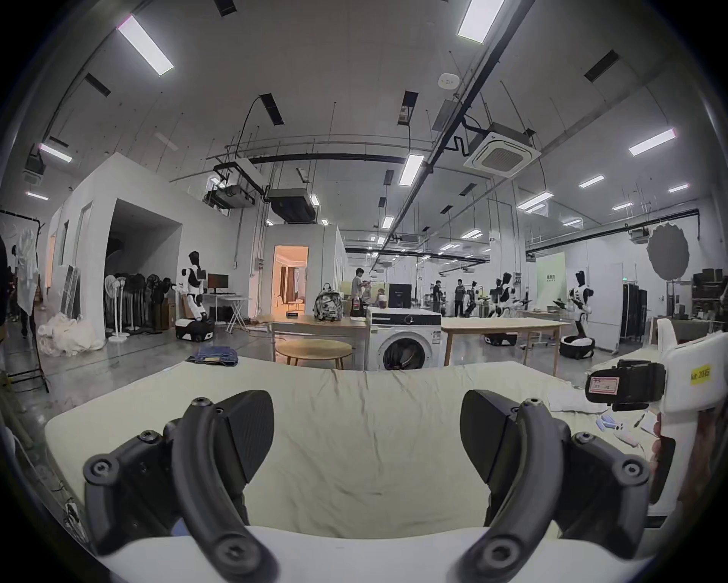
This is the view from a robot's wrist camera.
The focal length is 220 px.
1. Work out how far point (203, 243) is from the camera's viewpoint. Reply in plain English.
In camera coordinates, point (203, 243) has a depth of 14.7 ft.
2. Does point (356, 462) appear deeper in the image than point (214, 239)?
No.
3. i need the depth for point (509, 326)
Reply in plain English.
The estimated depth of point (509, 326) from the camera is 5.7 ft.
